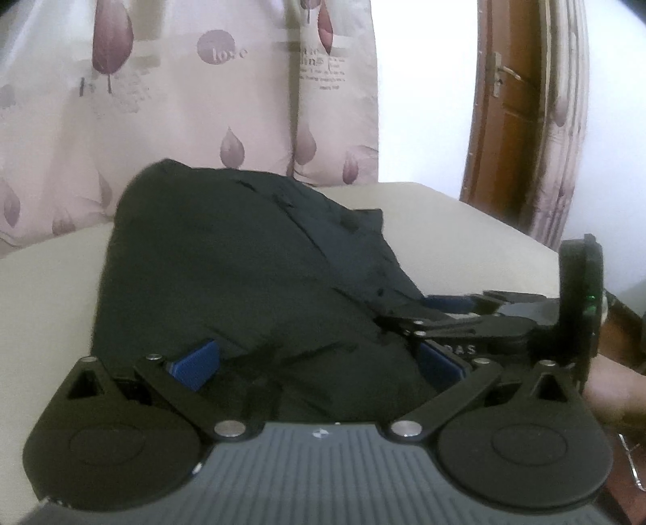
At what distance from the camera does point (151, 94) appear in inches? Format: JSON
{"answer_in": 16.1}
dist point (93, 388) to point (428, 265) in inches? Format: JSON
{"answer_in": 16.9}
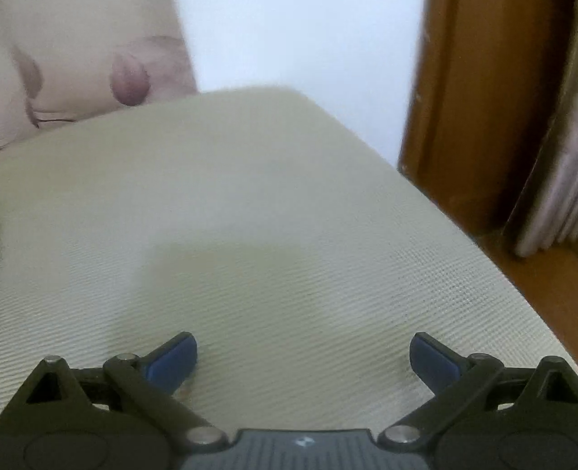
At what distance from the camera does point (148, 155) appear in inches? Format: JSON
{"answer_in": 12.3}
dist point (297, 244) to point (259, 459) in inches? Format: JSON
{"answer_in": 6.4}
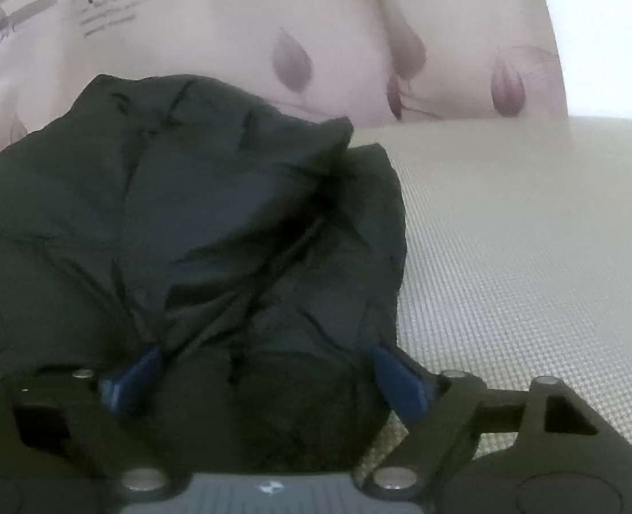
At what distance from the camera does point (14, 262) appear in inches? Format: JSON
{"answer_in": 5.6}
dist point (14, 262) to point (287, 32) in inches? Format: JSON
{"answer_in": 19.6}
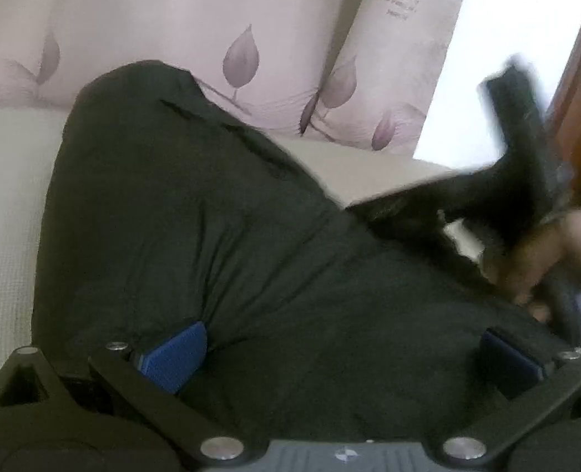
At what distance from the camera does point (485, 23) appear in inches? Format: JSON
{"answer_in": 26.7}
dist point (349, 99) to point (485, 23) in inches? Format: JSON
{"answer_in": 13.9}
